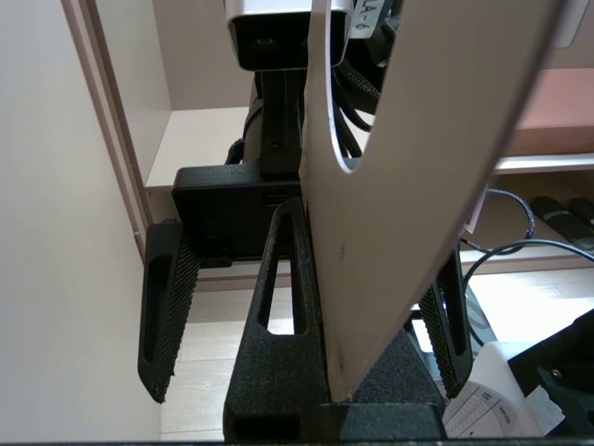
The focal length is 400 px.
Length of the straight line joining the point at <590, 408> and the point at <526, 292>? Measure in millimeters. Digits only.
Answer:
1276
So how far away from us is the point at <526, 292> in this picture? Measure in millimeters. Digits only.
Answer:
1374
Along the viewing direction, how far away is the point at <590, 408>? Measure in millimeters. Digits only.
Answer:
246
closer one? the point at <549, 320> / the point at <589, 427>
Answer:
point at <589, 427>
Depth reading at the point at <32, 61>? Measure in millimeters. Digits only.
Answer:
599
